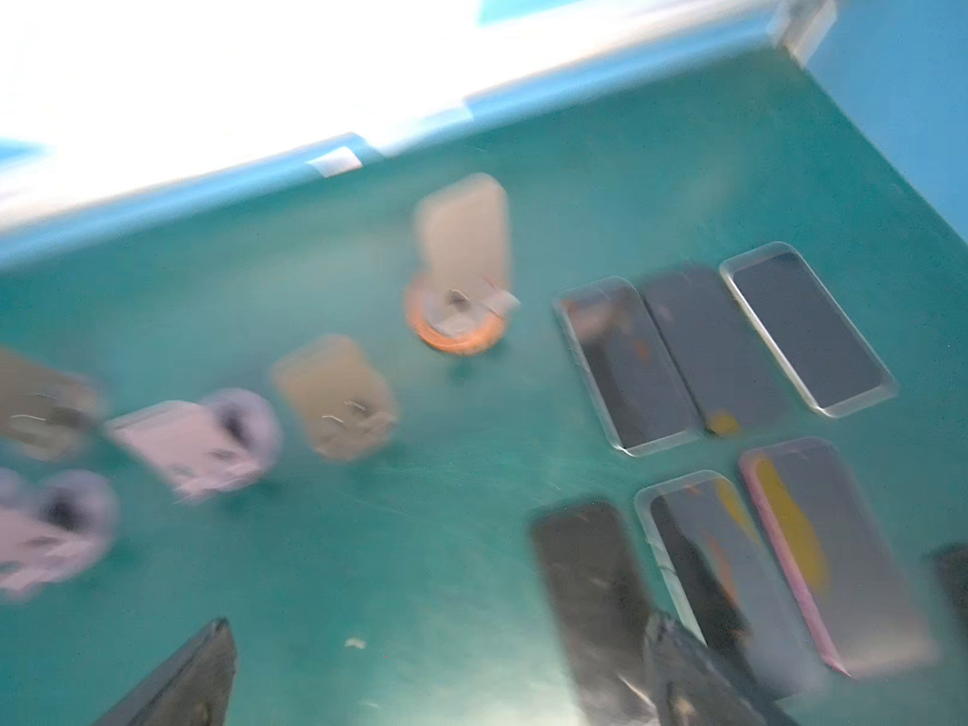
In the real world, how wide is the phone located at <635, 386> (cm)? roughly 7.7 cm
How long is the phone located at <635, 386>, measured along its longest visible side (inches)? roughly 6.2 in
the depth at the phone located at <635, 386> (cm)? roughly 34.8 cm
